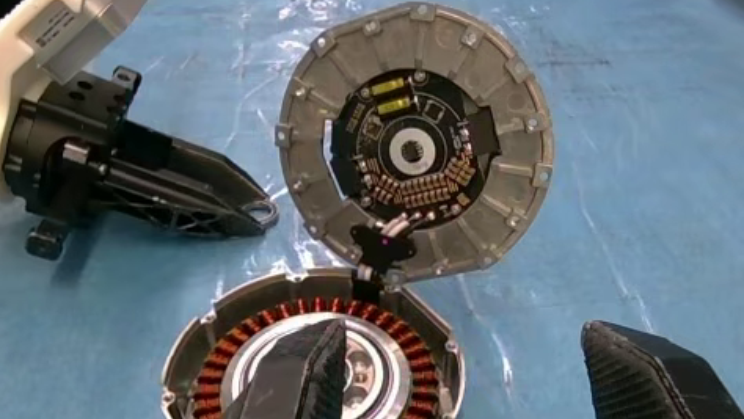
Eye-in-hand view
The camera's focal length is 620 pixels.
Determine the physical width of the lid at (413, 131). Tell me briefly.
Just about 91 mm.
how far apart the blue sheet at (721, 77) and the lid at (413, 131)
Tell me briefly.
That's roughly 333 mm.
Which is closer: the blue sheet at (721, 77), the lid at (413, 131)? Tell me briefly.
Going with the lid.
